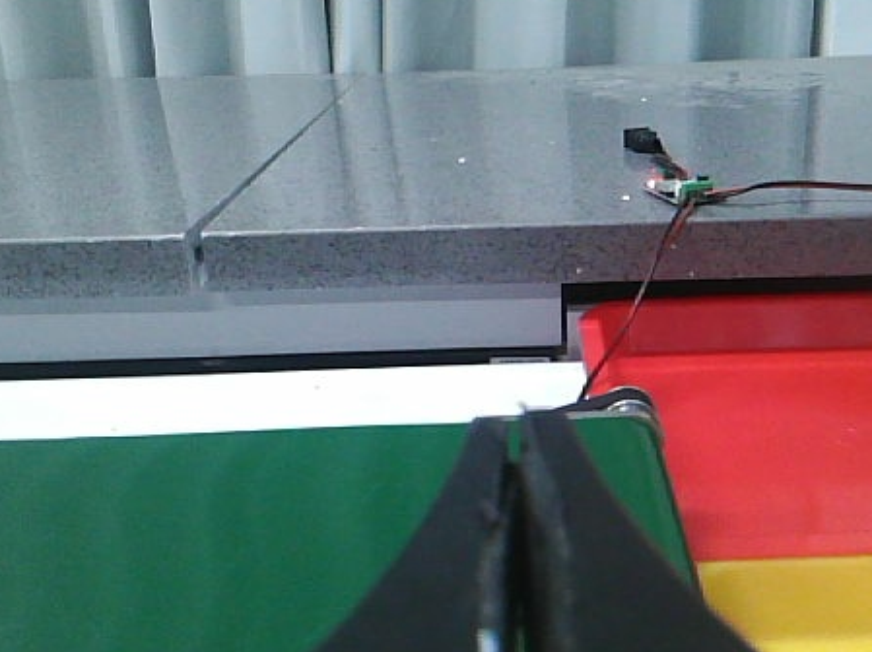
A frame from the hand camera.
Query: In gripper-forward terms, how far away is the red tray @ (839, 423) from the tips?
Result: 35.4 cm
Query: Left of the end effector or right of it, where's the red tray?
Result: right
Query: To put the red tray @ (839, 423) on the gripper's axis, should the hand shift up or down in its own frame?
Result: down
